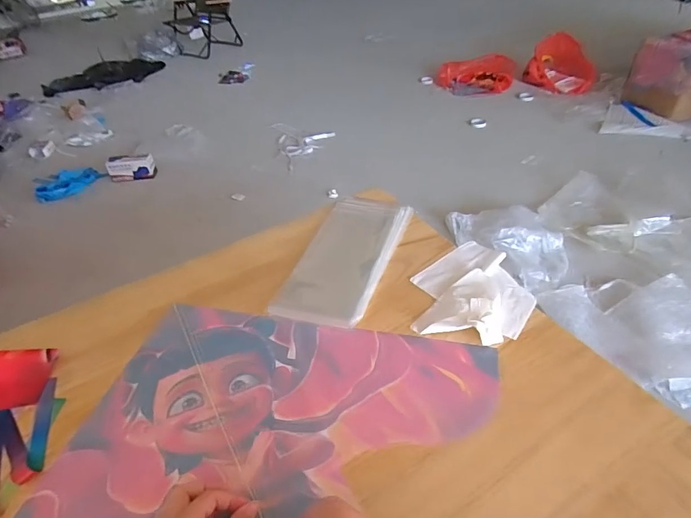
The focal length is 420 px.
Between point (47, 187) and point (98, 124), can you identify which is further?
point (98, 124)

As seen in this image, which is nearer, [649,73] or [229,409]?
[229,409]

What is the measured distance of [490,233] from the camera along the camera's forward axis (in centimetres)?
145.4

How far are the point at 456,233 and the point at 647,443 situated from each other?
41.77 inches

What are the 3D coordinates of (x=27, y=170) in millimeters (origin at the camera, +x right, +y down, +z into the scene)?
(-1604, -444, 2138)

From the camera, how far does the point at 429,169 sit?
193.5 cm

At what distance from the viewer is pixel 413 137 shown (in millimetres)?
2118

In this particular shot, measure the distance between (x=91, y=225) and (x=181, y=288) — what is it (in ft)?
3.336

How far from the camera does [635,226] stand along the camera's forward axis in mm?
1379

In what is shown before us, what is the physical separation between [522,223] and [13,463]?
1.440m

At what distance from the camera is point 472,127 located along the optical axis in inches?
81.91

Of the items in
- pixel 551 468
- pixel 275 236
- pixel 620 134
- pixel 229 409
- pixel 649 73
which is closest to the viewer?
pixel 551 468

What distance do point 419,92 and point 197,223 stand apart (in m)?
1.575

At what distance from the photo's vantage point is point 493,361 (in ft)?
1.914

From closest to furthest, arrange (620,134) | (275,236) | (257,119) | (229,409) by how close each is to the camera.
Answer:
1. (229,409)
2. (275,236)
3. (620,134)
4. (257,119)

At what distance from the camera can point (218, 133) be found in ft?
7.521

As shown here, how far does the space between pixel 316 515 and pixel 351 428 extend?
0.124 m

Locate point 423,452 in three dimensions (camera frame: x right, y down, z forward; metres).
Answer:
(0.092, 0.229, 0.499)

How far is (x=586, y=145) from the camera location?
5.623ft

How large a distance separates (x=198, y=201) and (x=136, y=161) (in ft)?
1.567

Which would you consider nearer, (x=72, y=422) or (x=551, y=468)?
(x=551, y=468)

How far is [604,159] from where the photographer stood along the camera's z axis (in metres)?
1.634

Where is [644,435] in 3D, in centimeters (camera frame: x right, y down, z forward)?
(34.6, 20.4, 49.1)
